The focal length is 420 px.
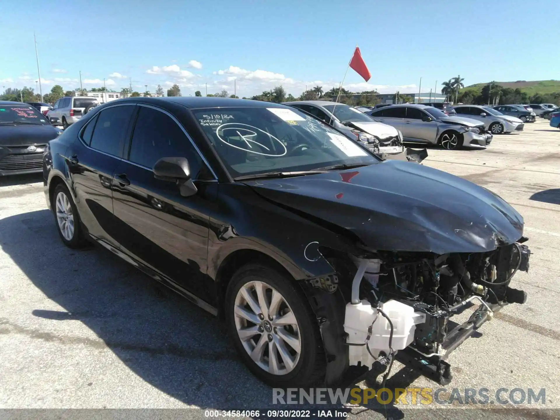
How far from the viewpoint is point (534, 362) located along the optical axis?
2.78m

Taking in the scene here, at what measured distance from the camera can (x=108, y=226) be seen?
12.4ft

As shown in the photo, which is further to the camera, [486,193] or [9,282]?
[9,282]

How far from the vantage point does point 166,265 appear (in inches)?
124

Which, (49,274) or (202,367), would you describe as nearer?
(202,367)

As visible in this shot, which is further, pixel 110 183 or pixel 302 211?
pixel 110 183

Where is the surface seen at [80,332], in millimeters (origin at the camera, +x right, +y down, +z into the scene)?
(-1520, 935, 3174)

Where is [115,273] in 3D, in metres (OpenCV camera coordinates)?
(-1.67, 0.64, 4.23)

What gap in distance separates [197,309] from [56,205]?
8.49 ft

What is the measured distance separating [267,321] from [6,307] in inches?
101

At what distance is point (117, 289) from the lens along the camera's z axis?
12.8 ft

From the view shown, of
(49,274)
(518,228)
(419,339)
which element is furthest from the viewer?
(49,274)

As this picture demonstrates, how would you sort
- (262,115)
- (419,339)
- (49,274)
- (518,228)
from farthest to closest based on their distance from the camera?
(49,274) > (262,115) > (518,228) > (419,339)

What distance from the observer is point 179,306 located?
3.57 metres

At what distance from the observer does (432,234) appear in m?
2.13

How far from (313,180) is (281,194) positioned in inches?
14.4

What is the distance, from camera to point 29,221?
5.96m

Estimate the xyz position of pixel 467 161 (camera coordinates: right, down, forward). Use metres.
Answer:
(5.60, -1.45, 12.42)

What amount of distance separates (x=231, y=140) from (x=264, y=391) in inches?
67.7

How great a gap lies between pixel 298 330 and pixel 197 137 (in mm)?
1532

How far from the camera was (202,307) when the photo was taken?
9.54 feet

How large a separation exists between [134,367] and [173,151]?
1533mm

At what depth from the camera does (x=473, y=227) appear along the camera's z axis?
2291 millimetres
